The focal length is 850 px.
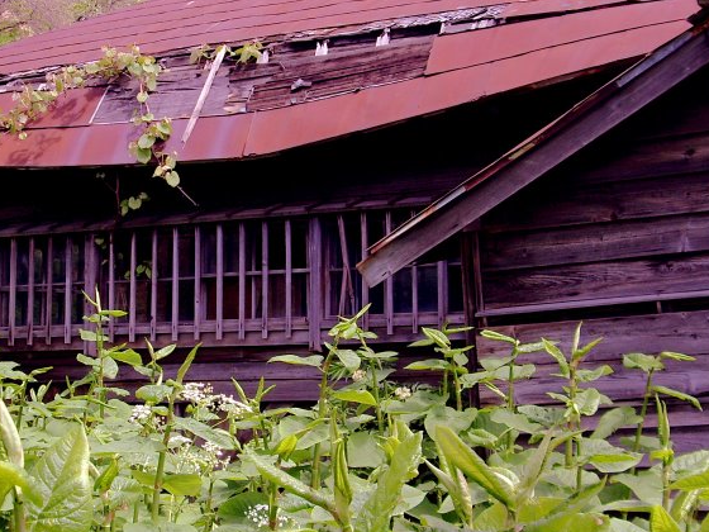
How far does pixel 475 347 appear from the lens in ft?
16.2

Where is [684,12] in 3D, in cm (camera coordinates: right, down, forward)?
(222, -173, 598)

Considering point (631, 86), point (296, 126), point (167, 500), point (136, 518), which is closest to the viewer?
point (136, 518)

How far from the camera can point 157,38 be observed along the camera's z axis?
839 cm

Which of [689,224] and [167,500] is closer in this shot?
[167,500]

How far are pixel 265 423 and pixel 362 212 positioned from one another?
14.5ft

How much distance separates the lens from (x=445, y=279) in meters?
6.22

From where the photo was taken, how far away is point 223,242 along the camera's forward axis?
6.90 metres

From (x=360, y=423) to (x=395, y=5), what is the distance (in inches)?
221

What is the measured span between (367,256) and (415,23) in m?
3.23

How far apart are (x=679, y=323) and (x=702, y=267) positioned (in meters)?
0.34

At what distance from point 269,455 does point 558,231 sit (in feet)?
12.4

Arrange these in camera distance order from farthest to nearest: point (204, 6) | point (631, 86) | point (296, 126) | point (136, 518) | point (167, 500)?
1. point (204, 6)
2. point (296, 126)
3. point (631, 86)
4. point (167, 500)
5. point (136, 518)

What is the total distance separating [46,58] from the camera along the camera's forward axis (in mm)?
8610

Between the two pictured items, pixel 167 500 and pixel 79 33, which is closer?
pixel 167 500

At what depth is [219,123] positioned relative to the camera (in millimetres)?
6693

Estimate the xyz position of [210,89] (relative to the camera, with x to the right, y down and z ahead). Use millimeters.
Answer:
(-1235, -1516, 7201)

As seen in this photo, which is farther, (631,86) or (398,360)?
(398,360)

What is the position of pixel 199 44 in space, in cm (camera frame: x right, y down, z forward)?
(-146, -208, 788)

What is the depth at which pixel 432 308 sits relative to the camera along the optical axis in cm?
629

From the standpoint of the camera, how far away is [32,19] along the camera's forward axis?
24365 millimetres

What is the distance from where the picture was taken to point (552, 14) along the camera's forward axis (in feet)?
21.4

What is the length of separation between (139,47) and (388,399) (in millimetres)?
6282
